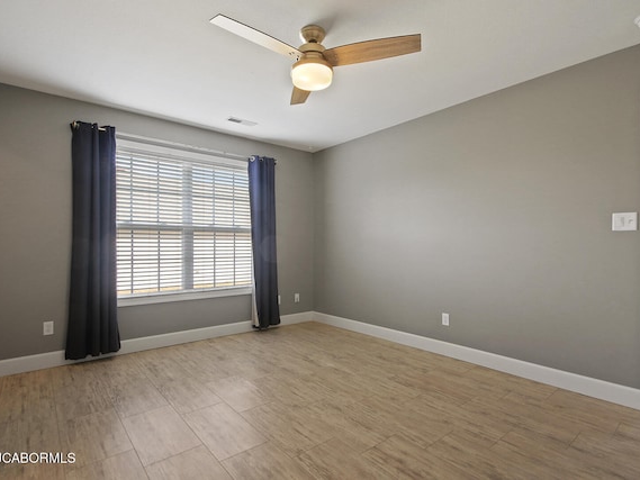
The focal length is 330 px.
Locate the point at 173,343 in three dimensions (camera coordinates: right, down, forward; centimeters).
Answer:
(-171, 121, 377)

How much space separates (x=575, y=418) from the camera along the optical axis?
225 centimetres

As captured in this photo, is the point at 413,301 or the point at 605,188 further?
the point at 413,301

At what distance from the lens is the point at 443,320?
3522 mm

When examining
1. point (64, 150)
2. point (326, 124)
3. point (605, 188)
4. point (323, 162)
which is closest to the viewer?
point (605, 188)

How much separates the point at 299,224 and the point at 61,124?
9.94 ft

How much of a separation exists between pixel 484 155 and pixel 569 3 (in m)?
1.38

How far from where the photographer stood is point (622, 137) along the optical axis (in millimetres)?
2497

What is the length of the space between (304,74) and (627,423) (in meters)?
3.09

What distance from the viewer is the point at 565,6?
202 centimetres

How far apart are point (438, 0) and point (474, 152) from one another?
5.53ft

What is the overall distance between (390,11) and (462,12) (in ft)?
1.47

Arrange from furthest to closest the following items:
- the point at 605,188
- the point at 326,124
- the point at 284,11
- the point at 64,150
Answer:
the point at 326,124
the point at 64,150
the point at 605,188
the point at 284,11

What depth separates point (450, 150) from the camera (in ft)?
11.5

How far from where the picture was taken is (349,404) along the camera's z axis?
7.95 feet

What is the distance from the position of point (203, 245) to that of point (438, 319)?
9.52 feet

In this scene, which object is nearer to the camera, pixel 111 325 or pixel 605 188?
pixel 605 188

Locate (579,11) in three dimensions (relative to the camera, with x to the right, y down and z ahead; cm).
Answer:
(159, -140, 206)

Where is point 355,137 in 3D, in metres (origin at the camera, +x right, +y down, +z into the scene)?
(0.48, -1.39, 4.46)

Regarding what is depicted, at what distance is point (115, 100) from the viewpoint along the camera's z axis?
3232mm

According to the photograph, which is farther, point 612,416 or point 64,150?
point 64,150

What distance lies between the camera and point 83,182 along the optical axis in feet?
10.4

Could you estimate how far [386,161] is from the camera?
414cm
